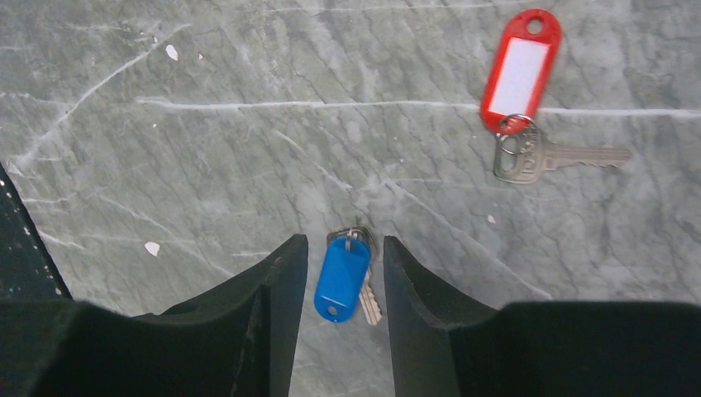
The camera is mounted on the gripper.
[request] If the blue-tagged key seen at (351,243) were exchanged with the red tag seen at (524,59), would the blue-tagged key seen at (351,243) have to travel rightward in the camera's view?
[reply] yes
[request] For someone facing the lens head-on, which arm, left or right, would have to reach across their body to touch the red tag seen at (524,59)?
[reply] right
